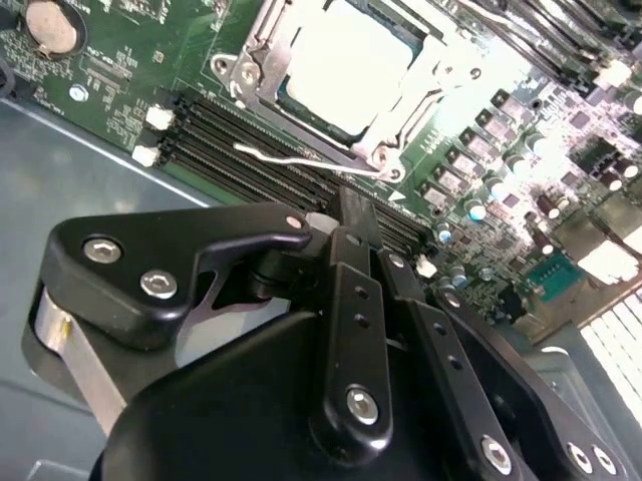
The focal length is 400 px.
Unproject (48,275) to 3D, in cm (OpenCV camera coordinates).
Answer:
(-4.8, 0.7, 7.0)

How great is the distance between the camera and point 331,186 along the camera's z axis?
199 mm

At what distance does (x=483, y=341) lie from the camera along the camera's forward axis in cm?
10.4

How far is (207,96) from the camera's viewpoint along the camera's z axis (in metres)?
0.181

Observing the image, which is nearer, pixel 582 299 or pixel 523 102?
pixel 523 102

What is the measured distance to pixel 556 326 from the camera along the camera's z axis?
20.9 cm

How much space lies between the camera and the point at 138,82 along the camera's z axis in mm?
179

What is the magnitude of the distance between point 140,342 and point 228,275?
0.108 ft

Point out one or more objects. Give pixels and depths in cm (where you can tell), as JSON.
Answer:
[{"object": "cpu", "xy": [347, 59], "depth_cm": 16.1}, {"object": "nearby capacitors", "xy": [472, 209], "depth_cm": 19.6}, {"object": "thin wire retention lever", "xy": [302, 161]}]

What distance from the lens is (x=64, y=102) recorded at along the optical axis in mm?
186

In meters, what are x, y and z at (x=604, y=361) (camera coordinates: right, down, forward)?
(0.131, 0.056, 0.180)

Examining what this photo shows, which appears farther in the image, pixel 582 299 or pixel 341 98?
pixel 582 299

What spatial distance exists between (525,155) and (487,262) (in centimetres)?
6.4

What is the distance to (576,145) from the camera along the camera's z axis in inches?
7.22

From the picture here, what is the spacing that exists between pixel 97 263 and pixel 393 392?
0.060 m

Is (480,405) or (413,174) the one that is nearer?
(480,405)

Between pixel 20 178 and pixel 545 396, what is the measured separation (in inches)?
8.01

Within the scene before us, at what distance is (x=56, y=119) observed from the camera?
7.40 inches
